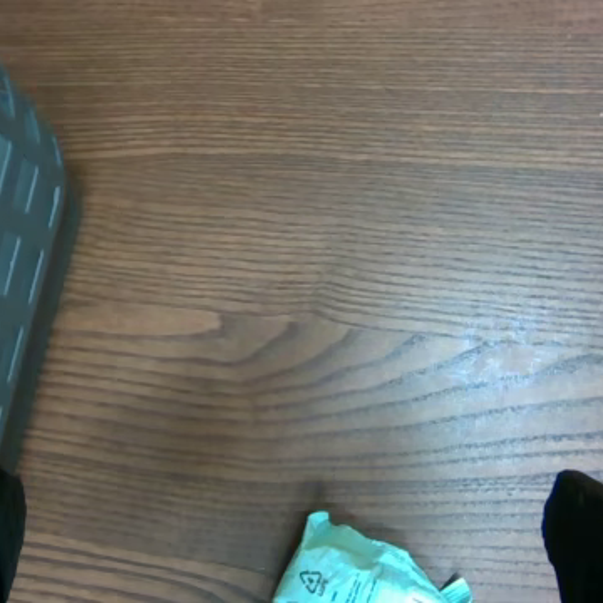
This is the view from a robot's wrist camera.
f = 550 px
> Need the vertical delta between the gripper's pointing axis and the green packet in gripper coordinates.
Shift 5.2 inches down to line up.
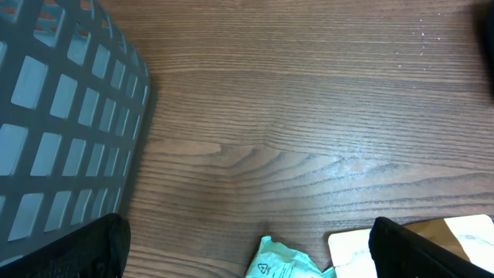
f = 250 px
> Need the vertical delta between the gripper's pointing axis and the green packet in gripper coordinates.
Shift 5.2 inches down to line up.
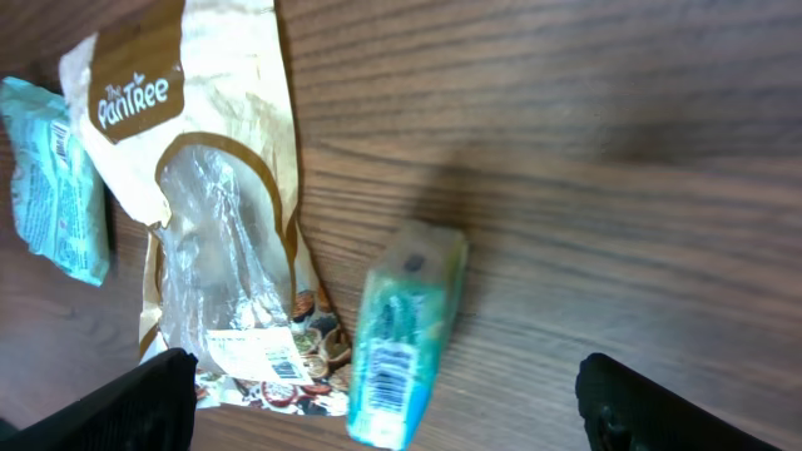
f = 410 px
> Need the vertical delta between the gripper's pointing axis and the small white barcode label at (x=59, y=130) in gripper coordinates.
Shift 0.8 inches up to line up.
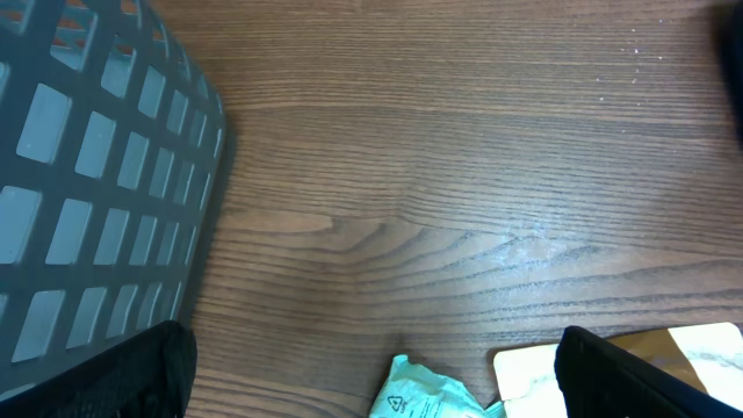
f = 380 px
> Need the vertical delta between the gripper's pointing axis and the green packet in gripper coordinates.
Shift 5.2 inches down to line up.
